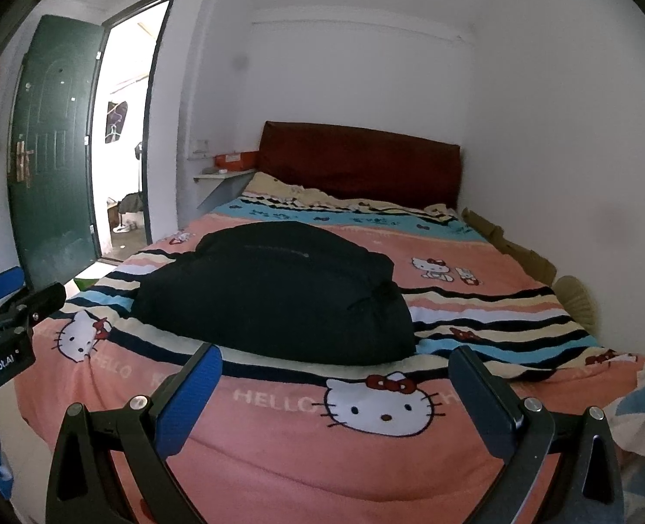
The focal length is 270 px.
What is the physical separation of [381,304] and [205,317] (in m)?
0.297

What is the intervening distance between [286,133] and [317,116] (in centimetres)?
25.9

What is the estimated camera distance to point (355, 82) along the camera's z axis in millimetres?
1631

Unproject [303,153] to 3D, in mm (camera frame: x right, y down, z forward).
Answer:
(-141, -757, 1752)

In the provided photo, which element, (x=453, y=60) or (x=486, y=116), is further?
(x=453, y=60)

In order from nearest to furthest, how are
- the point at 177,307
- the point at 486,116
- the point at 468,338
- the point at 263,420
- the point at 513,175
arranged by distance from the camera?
the point at 263,420 < the point at 177,307 < the point at 468,338 < the point at 513,175 < the point at 486,116

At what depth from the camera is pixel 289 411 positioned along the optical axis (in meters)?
0.289

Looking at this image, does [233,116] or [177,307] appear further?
[233,116]

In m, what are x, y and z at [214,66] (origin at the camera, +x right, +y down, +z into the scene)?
(-0.728, -1.281, 1.298)

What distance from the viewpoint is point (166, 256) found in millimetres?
742

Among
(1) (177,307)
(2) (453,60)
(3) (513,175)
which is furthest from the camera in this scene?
(2) (453,60)

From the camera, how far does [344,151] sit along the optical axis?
172.4 centimetres

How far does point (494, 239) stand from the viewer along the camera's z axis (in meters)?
1.184

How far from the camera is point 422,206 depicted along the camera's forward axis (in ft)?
5.835

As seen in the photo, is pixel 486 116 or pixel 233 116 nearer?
pixel 486 116

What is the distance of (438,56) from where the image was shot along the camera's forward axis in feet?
4.752

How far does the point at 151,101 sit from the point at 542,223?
2.128m

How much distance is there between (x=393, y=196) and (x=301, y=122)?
34.43 inches

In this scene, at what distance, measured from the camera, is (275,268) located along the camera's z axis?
17.30 inches

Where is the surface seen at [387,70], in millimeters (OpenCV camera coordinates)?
(454, -1421, 1565)

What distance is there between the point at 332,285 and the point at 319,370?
14.1cm

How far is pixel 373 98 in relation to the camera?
65.55 inches

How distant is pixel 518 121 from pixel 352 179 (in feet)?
3.733
